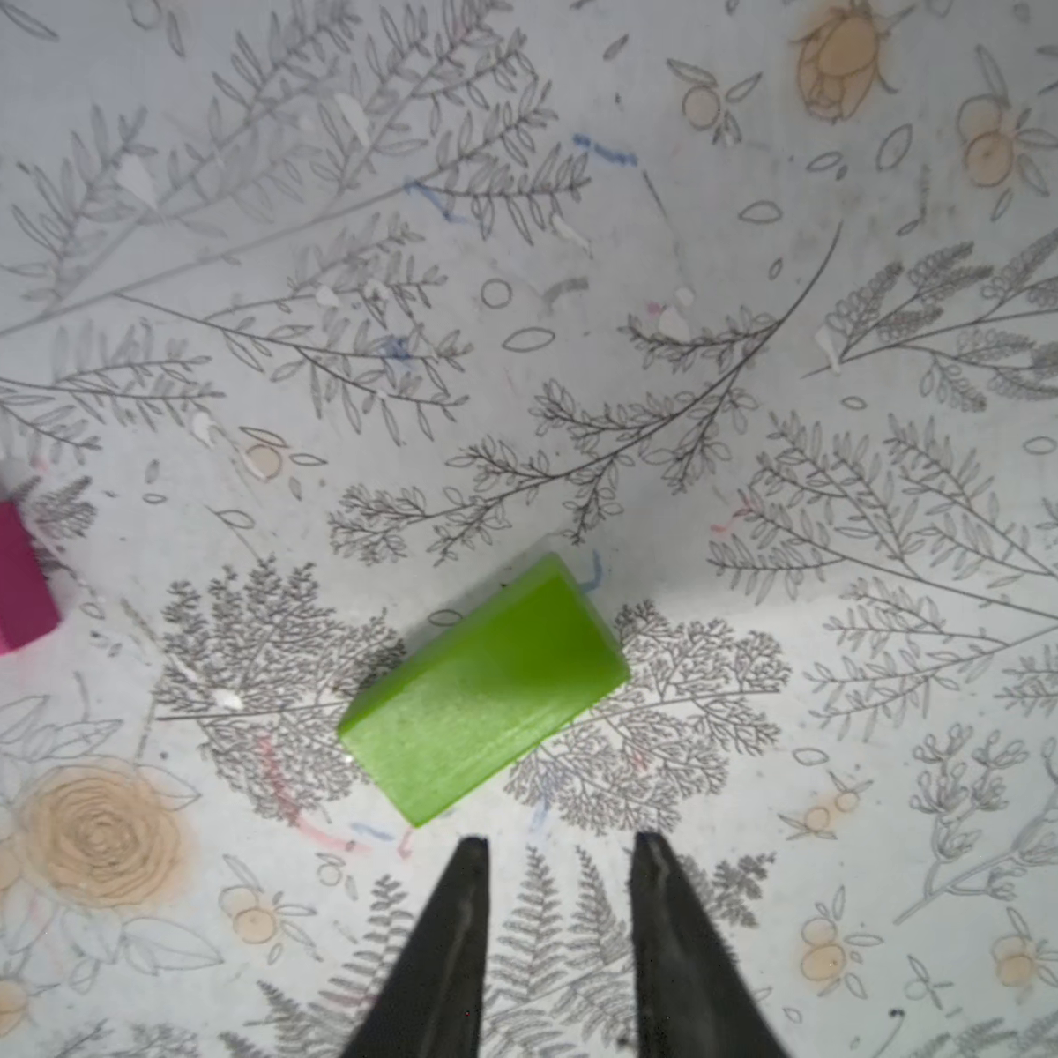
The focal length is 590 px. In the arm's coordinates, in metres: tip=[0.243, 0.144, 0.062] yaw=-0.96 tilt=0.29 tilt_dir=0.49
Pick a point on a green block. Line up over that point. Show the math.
Green block: at (483, 686)
Spot straight below the gripper: (558, 740)
Offset right in the picture ≈ -0.017 m
Offset up in the picture ≈ 0.012 m
Picture right, in the arm's axes = (cos(yaw), sin(yaw)) = (cos(-0.96), sin(-0.96)) = (0.574, -0.819)
Picture up, in the arm's axes = (-sin(yaw), cos(yaw)) = (0.819, 0.574)
Move = offset right × picture right + offset up × picture up = -0.017 × (0.574, -0.819) + 0.012 × (0.819, 0.574) = (0.000, 0.021) m
Target = tip + move = (0.243, 0.144) + (0.000, 0.021) = (0.243, 0.165) m
Distance to move = √(0.000² + 0.021²) = 0.021 m
Lined up to begin with (within 0.02 m)? 0.021 ≥ 0.02, so no
